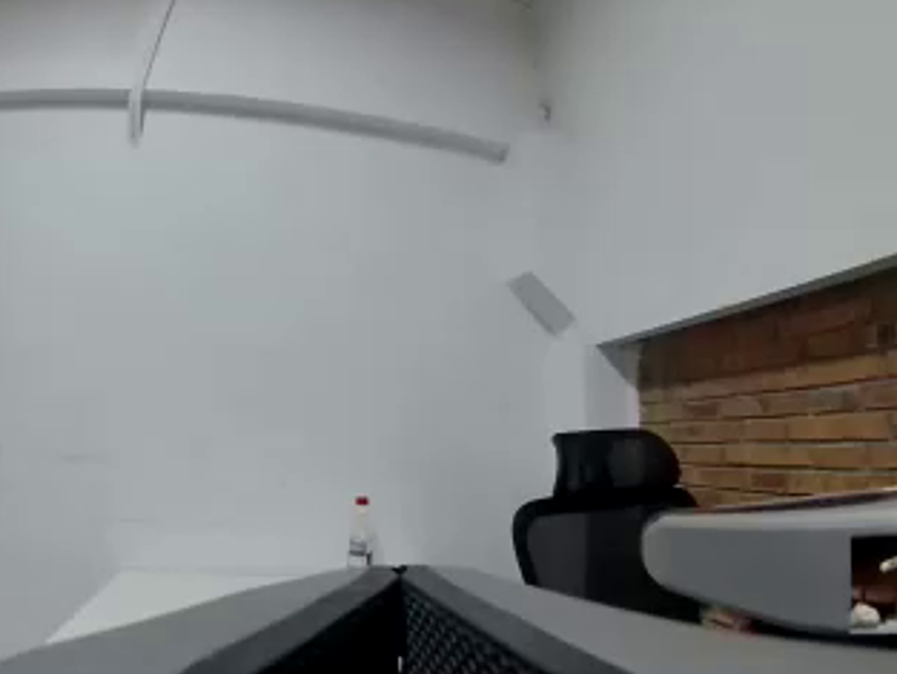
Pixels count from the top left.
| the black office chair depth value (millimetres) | 854 |
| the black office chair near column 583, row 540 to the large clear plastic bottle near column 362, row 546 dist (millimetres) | 531 |
